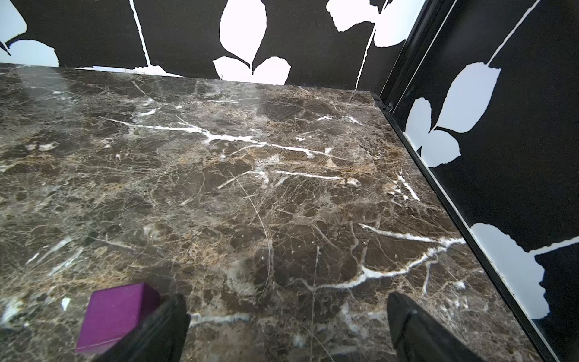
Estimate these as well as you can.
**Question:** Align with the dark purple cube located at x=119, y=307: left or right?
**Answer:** Left

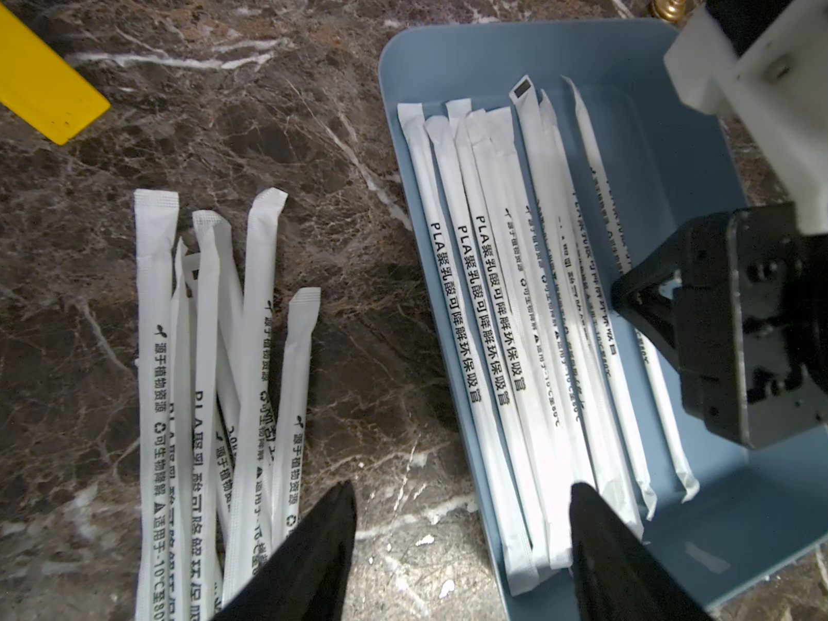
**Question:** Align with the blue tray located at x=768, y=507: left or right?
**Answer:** Right

